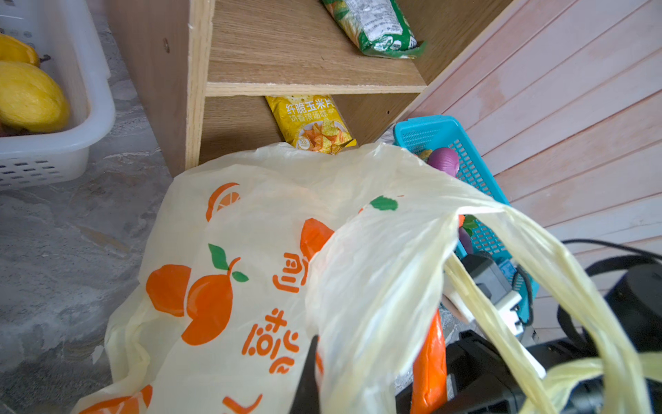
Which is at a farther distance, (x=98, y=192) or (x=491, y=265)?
(x=98, y=192)

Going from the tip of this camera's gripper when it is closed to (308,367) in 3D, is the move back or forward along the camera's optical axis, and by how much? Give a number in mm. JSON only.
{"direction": "back", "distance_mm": 20}

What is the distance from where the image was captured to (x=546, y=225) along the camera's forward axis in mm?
499

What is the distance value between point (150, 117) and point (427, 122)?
444 mm

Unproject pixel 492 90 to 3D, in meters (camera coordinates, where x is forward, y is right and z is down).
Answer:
(0.502, 0.367, -0.251)

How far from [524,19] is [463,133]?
0.677ft

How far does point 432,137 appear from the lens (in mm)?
521

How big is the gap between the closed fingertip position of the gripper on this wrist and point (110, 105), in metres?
0.224

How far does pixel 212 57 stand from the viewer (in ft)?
0.514

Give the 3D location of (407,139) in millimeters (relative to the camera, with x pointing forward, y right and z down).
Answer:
(441, 159, -132)

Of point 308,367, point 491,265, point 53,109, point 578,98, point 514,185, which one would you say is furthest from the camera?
point 514,185

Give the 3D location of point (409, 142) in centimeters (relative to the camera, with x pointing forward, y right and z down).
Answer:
(46.1, 17.0, -13.2)

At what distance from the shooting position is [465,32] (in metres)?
0.280

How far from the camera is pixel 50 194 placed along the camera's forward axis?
8.73 inches

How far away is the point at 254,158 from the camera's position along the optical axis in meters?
0.234

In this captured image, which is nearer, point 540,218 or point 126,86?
point 126,86

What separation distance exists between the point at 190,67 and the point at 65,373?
24.7 centimetres

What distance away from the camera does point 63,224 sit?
21.9 cm

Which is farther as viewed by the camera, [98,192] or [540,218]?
[540,218]

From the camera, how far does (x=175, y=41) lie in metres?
0.134

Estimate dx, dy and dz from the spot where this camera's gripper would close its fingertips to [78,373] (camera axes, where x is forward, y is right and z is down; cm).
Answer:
(9.7, -20.3, 7.3)

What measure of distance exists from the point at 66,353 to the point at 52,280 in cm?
6.0

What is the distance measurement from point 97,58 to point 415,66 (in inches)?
13.88

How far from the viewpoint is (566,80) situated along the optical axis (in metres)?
0.423

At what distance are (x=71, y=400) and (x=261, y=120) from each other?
13.25 inches

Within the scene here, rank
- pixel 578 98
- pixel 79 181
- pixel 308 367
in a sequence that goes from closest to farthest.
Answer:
pixel 308 367 → pixel 79 181 → pixel 578 98

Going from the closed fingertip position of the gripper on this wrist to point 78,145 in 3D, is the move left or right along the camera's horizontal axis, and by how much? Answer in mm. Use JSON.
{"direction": "left", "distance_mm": 168}
